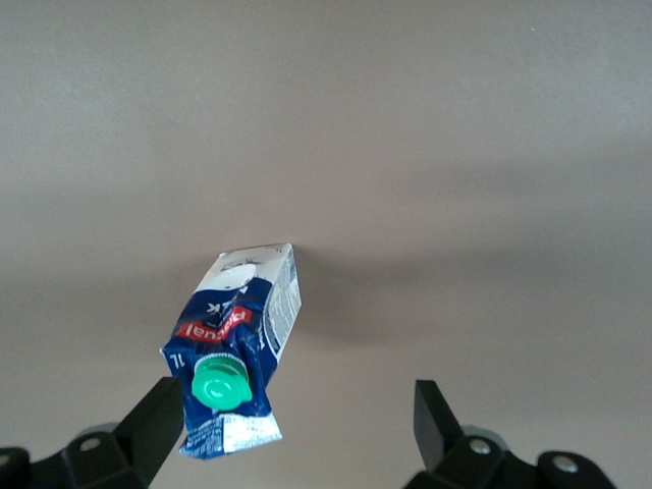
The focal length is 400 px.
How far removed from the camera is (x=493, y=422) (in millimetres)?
471

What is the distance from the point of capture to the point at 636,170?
1.263 feet

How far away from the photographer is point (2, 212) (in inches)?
15.23

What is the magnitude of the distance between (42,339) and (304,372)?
11.42 inches

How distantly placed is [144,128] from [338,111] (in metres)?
0.182

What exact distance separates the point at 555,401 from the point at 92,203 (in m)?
0.557

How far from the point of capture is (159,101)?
1.179ft

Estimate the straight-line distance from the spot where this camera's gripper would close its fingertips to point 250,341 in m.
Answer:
0.074

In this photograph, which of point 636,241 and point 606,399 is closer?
point 636,241

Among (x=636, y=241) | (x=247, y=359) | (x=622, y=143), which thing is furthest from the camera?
(x=636, y=241)

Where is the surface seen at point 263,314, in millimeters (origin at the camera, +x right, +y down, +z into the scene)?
(-43, 45, 261)

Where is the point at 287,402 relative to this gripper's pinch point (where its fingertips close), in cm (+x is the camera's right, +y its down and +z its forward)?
(-3.7, 12.3, 29.4)

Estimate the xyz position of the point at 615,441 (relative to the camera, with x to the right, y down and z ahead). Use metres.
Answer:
(0.354, 0.241, 0.481)

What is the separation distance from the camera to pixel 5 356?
0.433 metres

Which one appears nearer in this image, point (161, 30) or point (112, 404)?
point (161, 30)

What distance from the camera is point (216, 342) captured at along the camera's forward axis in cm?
24.4

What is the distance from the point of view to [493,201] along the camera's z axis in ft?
1.285

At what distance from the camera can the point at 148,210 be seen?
38.9 centimetres

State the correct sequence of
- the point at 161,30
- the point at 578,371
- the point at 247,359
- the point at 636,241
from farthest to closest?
1. the point at 578,371
2. the point at 636,241
3. the point at 161,30
4. the point at 247,359

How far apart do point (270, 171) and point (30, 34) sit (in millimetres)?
237

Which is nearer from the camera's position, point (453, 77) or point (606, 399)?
point (453, 77)

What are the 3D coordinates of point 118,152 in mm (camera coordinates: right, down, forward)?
(-200, -89, 372)

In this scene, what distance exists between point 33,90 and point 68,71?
3.8cm

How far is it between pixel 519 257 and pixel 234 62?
33.8cm

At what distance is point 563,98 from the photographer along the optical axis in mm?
364

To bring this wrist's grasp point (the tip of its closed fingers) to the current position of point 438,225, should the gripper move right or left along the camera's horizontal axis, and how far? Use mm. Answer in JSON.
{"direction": "right", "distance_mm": 122}

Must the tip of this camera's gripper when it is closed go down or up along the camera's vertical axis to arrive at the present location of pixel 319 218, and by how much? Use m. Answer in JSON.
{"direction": "up", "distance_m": 0.087}
